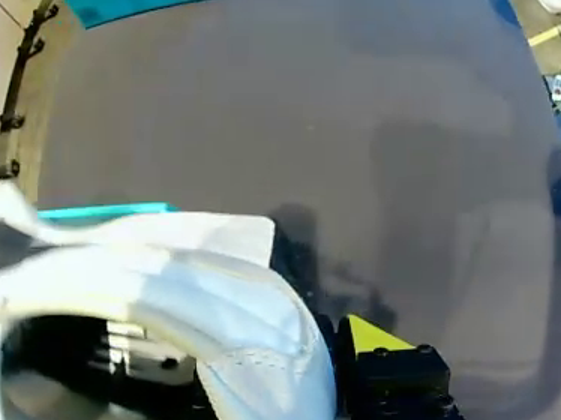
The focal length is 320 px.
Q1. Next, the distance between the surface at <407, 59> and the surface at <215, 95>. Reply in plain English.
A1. Somewhere around 0.317 meters.

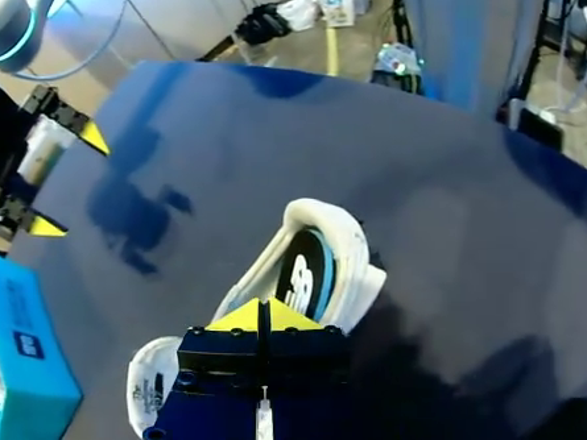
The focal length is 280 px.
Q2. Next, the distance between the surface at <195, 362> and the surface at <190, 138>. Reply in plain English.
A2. Somewhere around 0.421 meters.

